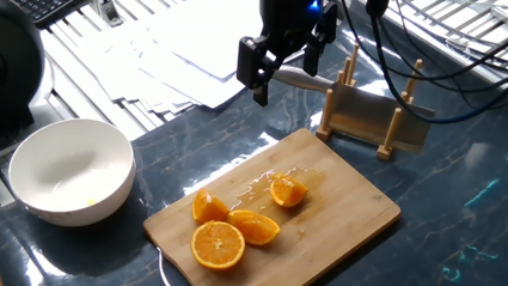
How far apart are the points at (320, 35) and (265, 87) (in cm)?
11.1
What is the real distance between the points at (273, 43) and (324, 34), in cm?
11.0
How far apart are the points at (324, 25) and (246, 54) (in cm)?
12.8
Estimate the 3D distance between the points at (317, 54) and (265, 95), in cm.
9.4
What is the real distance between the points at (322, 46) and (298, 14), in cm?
11.1
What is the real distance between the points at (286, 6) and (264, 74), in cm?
9.4
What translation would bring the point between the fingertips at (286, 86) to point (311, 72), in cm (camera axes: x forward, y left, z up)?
1.2, -3.5, 2.2
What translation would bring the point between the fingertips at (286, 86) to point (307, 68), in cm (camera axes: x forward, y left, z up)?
1.5, -3.0, 2.8
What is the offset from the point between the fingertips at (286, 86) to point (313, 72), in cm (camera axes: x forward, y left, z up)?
0.8, -3.8, 2.1
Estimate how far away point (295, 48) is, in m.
0.69
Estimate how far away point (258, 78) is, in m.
0.69
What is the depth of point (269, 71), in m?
0.69
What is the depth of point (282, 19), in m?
0.63
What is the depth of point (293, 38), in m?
0.67
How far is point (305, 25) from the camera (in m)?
0.64
